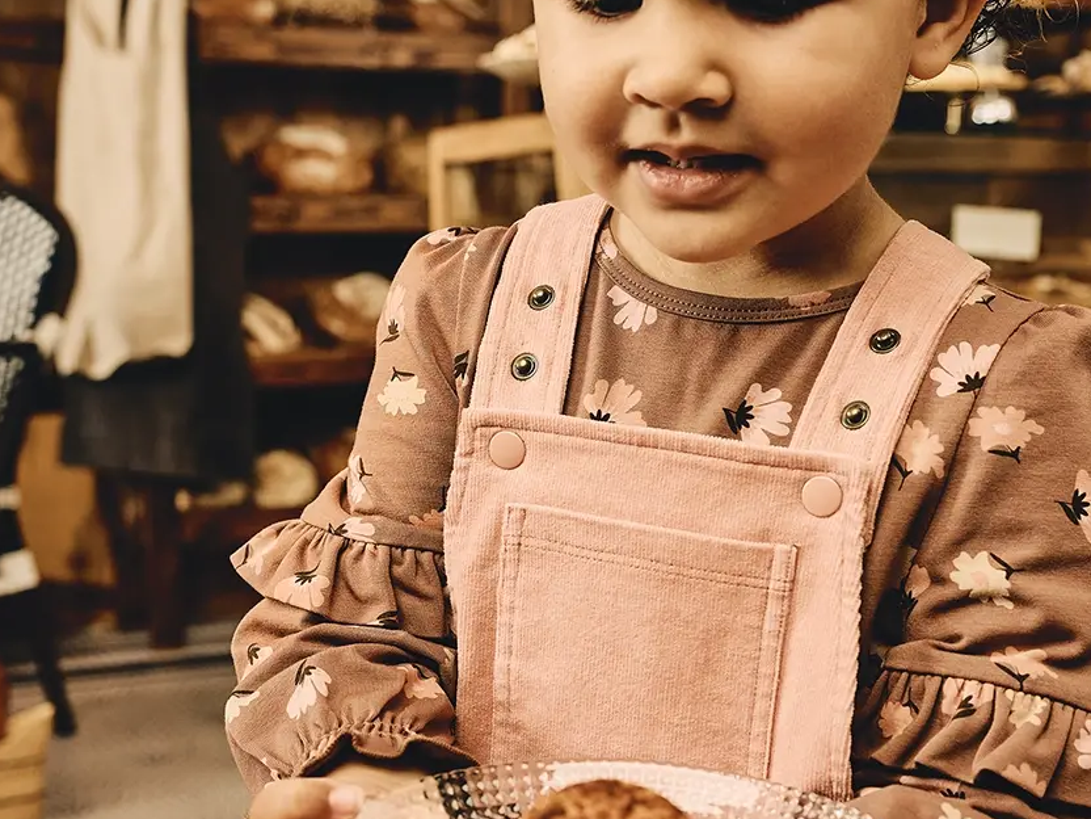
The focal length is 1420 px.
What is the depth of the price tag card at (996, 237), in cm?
248.2
